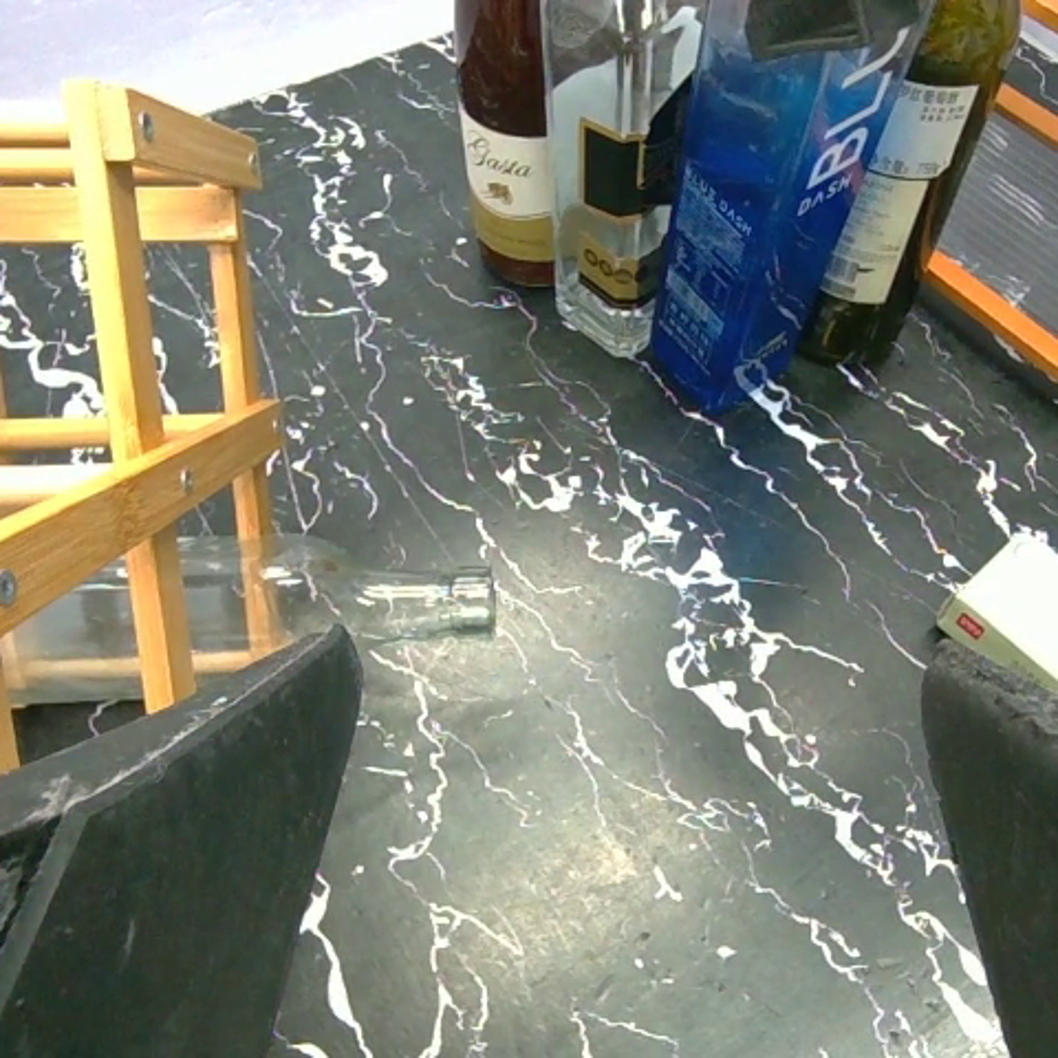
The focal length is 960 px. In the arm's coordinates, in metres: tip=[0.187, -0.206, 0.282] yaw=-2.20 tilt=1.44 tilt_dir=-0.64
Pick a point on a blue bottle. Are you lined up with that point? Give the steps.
Blue bottle: at (759, 197)
Where the gripper would land if it went straight down: (591, 944)
Gap right in the picture ~ 0.057 m
Gap up in the picture ~ 0.269 m
Picture right, in the arm's axes = (cos(yaw), sin(yaw)) = (cos(-2.20), sin(-2.20)) = (-0.589, -0.808)
Picture up, in the arm's axes = (-sin(yaw), cos(yaw)) = (0.808, -0.589)
Move = gap right * picture right + gap up * picture up = 0.057 * (-0.589, -0.808) + 0.269 * (0.808, -0.589) = (0.184, -0.204) m
New position = tip + move = (0.187, -0.206) + (0.184, -0.204) = (0.371, -0.410) m
Length of the move = sqrt(0.184**2 + (-0.204)**2) = 0.275 m
Lined up (within 0.02 m)? 0.275 >= 0.02, so no
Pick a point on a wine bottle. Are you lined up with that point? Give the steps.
Wine bottle: at (955, 78)
Where the gripper would land if it went straight down: (591, 944)
Gap right in the picture ~ 0.135 m
Gap up in the picture ~ 0.305 m
Picture right, in the arm's axes = (cos(yaw), sin(yaw)) = (cos(-2.20), sin(-2.20)) = (-0.589, -0.808)
Picture up, in the arm's axes = (-sin(yaw), cos(yaw)) = (0.808, -0.589)
Move = gap right * picture right + gap up * picture up = 0.135 * (-0.589, -0.808) + 0.305 * (0.808, -0.589) = (0.167, -0.289) m
New position = tip + move = (0.187, -0.206) + (0.167, -0.289) = (0.354, -0.495) m
Length of the move = sqrt(0.167**2 + (-0.289)**2) = 0.334 m
Lined up (within 0.02 m)? 0.334 >= 0.02, so no
